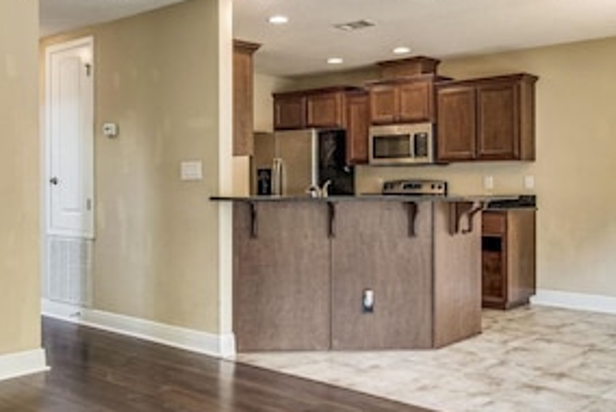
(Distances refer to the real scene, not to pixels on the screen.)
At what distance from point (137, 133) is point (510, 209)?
11.8ft

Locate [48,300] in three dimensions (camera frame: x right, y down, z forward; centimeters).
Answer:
(-239, 87, 607)

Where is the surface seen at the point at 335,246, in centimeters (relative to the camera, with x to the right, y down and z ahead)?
(19, 30, 485)

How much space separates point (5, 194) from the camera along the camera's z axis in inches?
161

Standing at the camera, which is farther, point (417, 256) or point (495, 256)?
point (495, 256)

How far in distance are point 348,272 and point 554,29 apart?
2.91 meters

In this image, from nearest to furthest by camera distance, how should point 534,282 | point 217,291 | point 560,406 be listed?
point 560,406 < point 217,291 < point 534,282

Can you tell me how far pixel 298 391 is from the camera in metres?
3.83

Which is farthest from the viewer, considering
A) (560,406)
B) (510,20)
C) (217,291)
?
(510,20)

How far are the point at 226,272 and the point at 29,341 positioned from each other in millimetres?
1355

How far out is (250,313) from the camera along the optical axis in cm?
478

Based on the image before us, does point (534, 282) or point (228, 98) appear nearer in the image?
point (228, 98)

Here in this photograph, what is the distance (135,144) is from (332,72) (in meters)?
3.62

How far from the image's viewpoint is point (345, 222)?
15.9 feet

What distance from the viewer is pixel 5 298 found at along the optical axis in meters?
4.09

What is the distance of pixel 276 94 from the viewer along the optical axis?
8.27 meters

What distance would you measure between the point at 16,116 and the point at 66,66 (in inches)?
77.1

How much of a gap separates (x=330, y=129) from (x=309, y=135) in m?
0.27

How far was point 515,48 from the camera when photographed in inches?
265

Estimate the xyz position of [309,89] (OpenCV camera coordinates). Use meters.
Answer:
(0.01, -1.39, 8.11)

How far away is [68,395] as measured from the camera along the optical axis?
3.70m

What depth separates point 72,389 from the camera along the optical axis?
12.5 ft
